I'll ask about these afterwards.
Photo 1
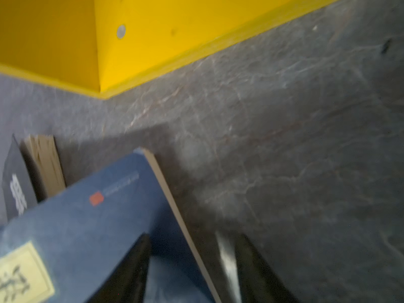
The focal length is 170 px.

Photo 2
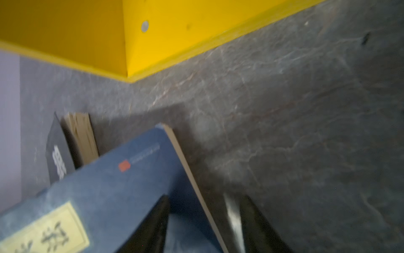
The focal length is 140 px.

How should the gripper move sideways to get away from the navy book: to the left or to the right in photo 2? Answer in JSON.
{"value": "right"}
